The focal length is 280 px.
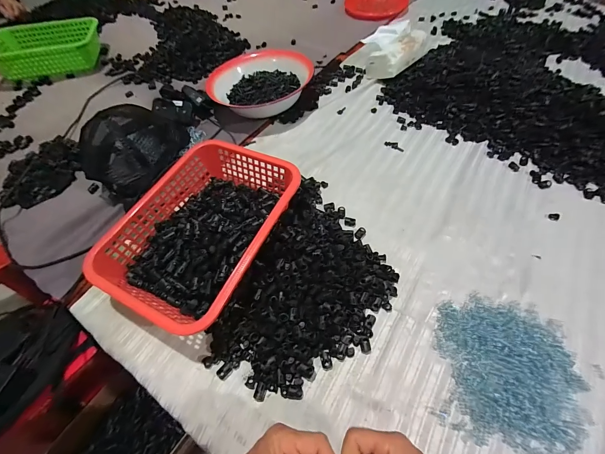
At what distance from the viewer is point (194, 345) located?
15.64 inches

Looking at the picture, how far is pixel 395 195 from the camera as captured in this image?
0.533m

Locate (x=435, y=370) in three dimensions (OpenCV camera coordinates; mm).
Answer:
(173, 188, 367)

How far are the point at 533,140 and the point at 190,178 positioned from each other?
0.671 m

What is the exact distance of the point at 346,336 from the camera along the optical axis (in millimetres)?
390

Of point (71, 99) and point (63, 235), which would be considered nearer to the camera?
point (63, 235)

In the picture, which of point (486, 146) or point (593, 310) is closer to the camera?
point (593, 310)

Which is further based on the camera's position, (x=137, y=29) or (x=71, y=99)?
(x=137, y=29)

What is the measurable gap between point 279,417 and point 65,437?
603 mm

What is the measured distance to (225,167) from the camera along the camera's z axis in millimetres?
542

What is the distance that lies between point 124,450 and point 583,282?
987 mm

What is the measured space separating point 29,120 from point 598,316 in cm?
121.1

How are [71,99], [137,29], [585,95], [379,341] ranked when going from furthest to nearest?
1. [137,29]
2. [71,99]
3. [585,95]
4. [379,341]

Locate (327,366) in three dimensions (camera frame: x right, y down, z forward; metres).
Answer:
(0.033, 0.186, 0.375)

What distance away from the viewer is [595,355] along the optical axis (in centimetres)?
36.9

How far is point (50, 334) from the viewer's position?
0.605m

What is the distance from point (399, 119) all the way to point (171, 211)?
52.7 centimetres

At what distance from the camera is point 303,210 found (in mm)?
486

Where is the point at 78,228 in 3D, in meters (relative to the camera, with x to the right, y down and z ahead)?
(-0.406, 0.003, 0.511)

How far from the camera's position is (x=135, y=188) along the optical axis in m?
0.518

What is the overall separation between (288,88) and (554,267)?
0.638 metres

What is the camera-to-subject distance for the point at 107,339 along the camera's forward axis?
1.340 feet

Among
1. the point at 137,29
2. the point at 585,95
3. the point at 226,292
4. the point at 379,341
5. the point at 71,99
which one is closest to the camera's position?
the point at 226,292
